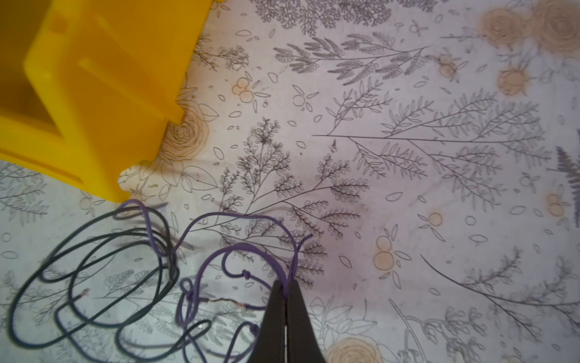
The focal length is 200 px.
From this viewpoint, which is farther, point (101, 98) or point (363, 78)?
point (363, 78)

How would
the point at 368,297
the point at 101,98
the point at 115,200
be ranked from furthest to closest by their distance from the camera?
1. the point at 368,297
2. the point at 115,200
3. the point at 101,98

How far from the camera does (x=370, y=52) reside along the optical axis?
0.146m

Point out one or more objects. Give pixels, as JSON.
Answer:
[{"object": "thin dark-purple cord", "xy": [232, 214]}]

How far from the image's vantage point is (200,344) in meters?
0.127

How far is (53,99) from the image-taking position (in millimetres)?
69

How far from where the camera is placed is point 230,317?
0.420 ft

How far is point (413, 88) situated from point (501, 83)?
0.203 feet

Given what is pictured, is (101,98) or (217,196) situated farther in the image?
(217,196)

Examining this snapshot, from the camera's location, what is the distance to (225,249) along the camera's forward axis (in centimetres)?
13.3

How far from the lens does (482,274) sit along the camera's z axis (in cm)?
12.9

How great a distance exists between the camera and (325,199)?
135mm

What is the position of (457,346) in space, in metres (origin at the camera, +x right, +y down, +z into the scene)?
(0.105, 0.096, 0.124)

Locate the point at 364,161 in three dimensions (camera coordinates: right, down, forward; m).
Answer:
(0.053, -0.010, 0.137)

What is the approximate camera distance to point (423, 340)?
12.5cm

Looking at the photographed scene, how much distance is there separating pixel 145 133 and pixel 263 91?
0.256 feet

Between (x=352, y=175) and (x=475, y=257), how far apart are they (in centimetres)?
9.1

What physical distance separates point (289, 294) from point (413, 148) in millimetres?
119
